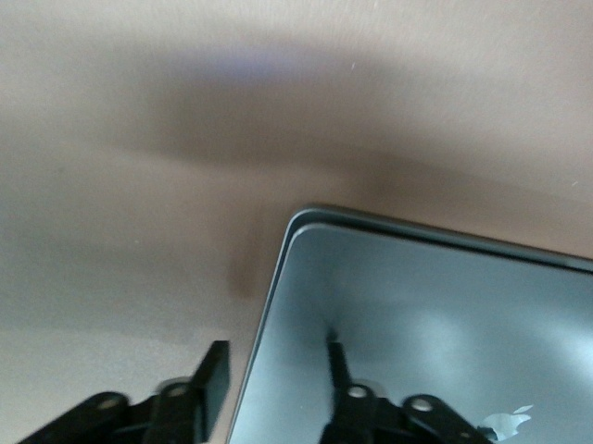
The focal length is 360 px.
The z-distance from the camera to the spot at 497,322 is 0.175 metres.
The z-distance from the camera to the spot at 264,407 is 0.193 metres.
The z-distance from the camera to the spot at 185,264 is 0.149 metres.
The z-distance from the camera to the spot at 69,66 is 0.109 metres.
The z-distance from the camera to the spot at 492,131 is 0.131 metres.
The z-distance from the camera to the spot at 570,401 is 0.216 metres.
